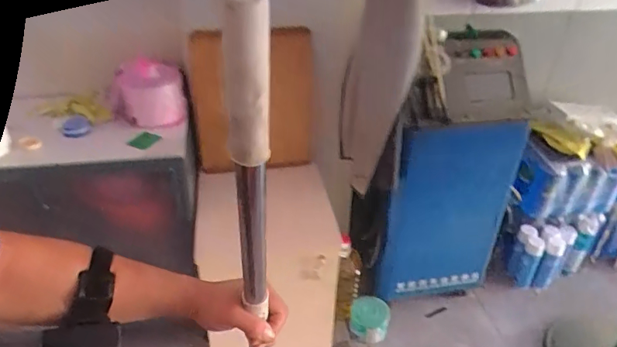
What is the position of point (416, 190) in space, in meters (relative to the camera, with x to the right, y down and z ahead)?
(0.331, 0.051, 1.427)

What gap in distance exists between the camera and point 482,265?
1.547 meters

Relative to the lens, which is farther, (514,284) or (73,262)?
(514,284)

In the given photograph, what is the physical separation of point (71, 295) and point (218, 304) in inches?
5.85

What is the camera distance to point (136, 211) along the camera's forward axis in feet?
4.193

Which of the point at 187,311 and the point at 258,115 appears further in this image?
the point at 187,311

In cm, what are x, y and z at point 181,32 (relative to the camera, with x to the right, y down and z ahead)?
(-32.4, -36.1, 119.0)

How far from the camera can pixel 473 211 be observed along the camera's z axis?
1.497 m

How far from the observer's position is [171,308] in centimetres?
51.1

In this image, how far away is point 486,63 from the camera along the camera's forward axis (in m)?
1.349

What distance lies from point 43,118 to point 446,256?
4.198 feet

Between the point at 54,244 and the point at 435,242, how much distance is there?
1.264 m

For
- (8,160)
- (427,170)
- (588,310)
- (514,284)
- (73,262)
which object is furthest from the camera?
(514,284)

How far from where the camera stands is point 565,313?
156.3 centimetres

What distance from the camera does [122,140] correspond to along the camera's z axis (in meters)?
1.181

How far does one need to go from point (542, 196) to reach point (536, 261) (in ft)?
0.767

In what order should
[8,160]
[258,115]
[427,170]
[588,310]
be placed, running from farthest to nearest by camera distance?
[588,310] > [427,170] > [8,160] > [258,115]

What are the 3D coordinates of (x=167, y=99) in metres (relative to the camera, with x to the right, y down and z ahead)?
(-0.379, -0.198, 1.248)

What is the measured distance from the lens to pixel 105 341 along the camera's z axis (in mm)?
476

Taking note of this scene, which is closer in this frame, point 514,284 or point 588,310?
point 588,310

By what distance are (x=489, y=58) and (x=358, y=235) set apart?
2.170 feet

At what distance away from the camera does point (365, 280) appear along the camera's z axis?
1.548 m

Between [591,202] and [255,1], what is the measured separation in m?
1.855
